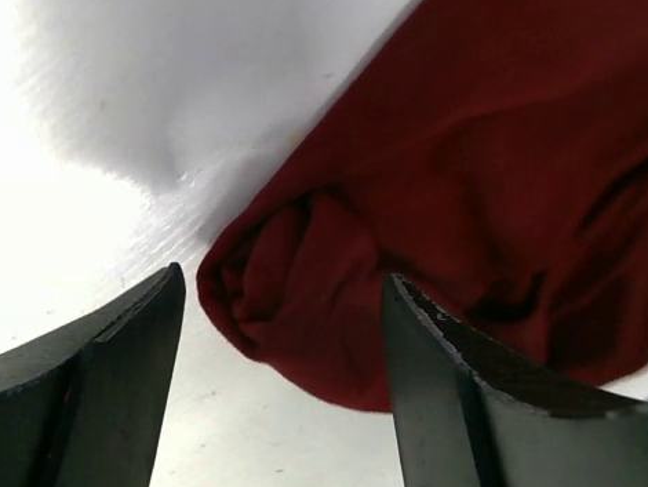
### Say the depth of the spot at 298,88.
~6.1 inches

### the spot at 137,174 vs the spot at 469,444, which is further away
The spot at 137,174

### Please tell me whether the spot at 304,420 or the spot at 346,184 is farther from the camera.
The spot at 304,420

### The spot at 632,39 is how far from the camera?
~6.5 inches

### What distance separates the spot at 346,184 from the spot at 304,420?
~5.2 inches

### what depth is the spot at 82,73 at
~5.3 inches

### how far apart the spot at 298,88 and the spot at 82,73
~2.3 inches

